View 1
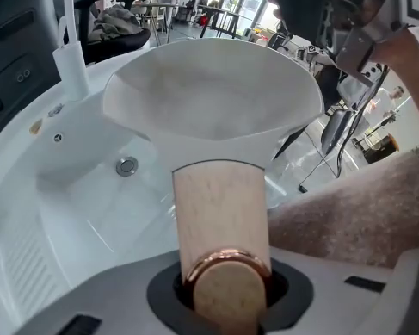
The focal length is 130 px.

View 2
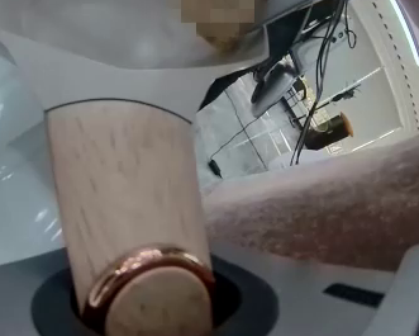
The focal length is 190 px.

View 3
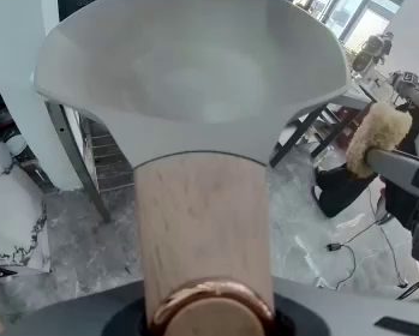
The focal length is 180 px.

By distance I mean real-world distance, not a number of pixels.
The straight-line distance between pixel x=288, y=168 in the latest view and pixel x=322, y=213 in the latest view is 19.4 in.
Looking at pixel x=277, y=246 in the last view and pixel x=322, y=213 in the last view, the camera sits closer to pixel x=277, y=246 in the last view.
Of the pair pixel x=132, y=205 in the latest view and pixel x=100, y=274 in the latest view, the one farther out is pixel x=132, y=205 in the latest view.
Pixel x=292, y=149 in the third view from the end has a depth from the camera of 59.8 in.
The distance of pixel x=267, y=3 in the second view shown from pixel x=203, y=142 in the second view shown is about 60.2 in.
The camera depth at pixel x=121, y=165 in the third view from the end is 12.7 in.
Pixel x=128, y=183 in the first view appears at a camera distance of 11.9 in.
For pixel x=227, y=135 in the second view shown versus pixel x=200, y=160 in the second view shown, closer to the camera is pixel x=200, y=160 in the second view shown.
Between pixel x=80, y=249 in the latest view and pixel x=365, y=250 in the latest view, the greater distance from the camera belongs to pixel x=365, y=250 in the latest view.
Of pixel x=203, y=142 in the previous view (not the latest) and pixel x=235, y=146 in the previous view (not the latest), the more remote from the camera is pixel x=235, y=146 in the previous view (not the latest).
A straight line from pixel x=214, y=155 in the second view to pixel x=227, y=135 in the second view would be 14.5 in long.
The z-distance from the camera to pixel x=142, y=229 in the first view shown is 10.0 in.
